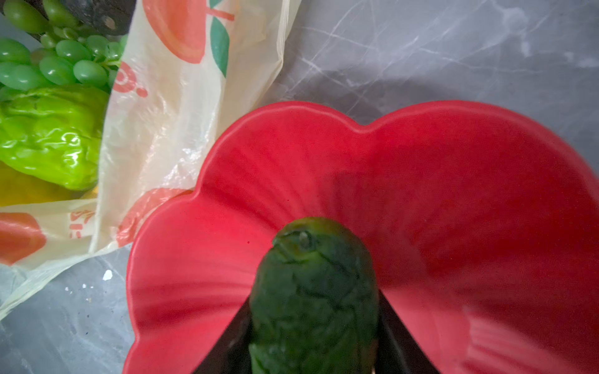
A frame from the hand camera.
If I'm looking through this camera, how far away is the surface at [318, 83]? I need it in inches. 5.4 inches
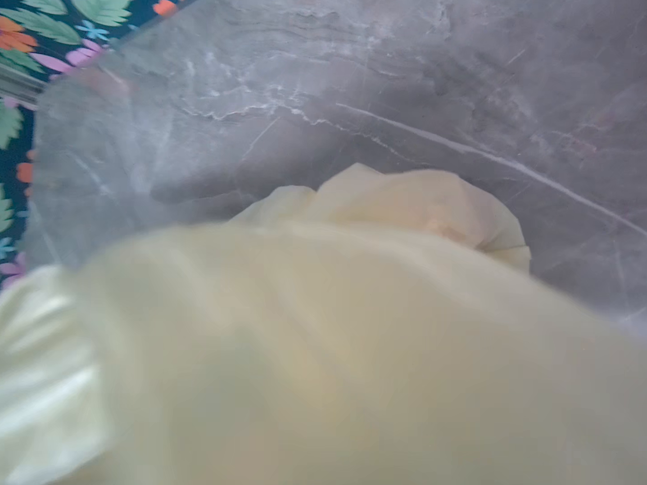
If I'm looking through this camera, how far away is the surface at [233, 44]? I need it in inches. 13.6 inches
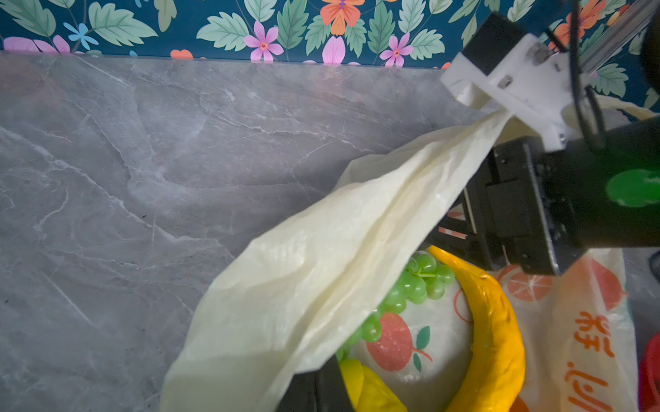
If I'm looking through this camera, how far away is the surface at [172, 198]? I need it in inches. 9.1 inches
